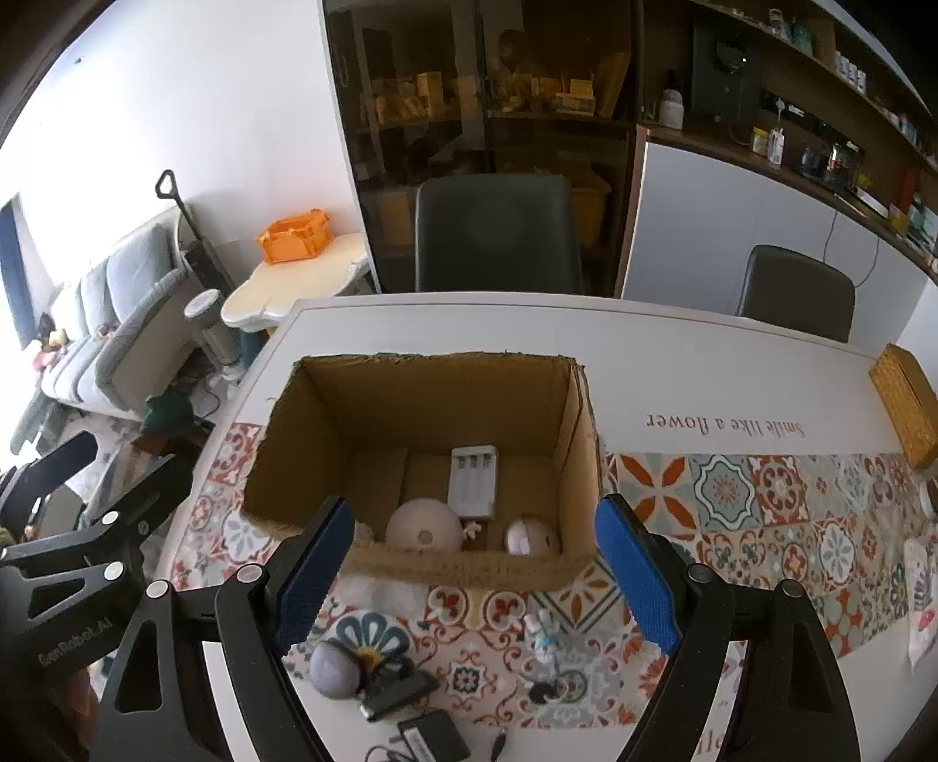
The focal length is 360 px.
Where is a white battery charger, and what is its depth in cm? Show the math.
Pixel: (473, 481)
Endpoints: (470, 520), (473, 446)
Apparent size = sqrt((473 - 470)^2 + (520 - 446)^2) = 74 px
True size: about 7.4 cm
Depth = focal length * true size / apparent size = 360 * 7.4 / 74 = 36.0 cm
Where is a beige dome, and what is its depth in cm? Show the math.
Pixel: (424, 525)
Endpoints: (388, 522), (462, 527)
Apparent size = sqrt((462 - 388)^2 + (527 - 522)^2) = 74 px
True size: about 6.7 cm
Depth = focal length * true size / apparent size = 360 * 6.7 / 74 = 32.6 cm
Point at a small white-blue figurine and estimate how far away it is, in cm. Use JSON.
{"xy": [544, 642], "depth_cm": 24.5}
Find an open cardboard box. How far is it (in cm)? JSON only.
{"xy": [411, 405], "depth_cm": 31.9}
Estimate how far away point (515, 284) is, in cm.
84.1
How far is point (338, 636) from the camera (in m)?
0.272
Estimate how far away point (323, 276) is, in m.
1.177
